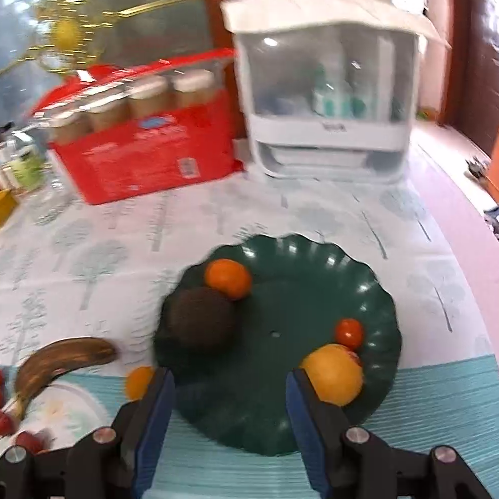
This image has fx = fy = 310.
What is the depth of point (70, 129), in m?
0.371
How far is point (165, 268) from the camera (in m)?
0.385
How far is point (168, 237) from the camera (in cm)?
42.1
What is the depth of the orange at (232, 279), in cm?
31.6
